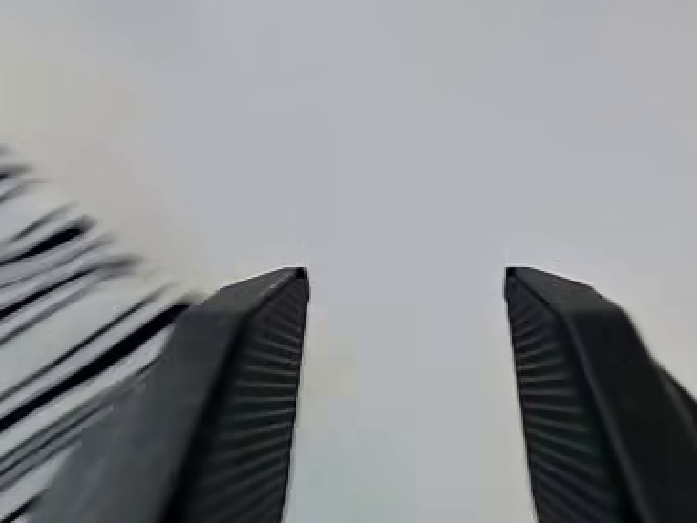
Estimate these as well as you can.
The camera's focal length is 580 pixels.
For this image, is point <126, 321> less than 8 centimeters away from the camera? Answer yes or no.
No.

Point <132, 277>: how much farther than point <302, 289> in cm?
About 7.0 centimeters.

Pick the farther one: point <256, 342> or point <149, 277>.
Point <149, 277>.

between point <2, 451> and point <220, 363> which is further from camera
Point <2, 451>.

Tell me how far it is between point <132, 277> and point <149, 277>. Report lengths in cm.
About 0.5 centimeters.

